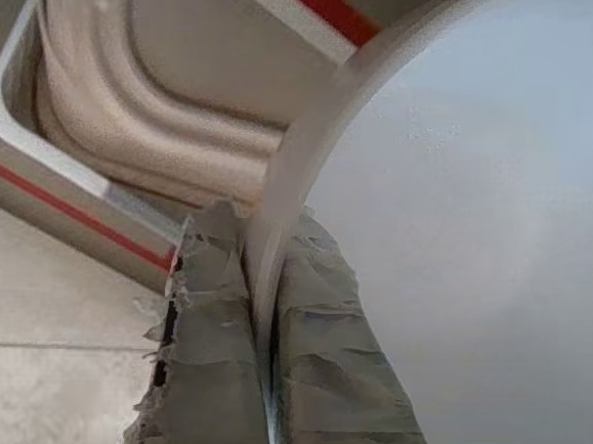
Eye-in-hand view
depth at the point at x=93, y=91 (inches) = 11
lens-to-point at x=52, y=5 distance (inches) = 11
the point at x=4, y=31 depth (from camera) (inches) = 21
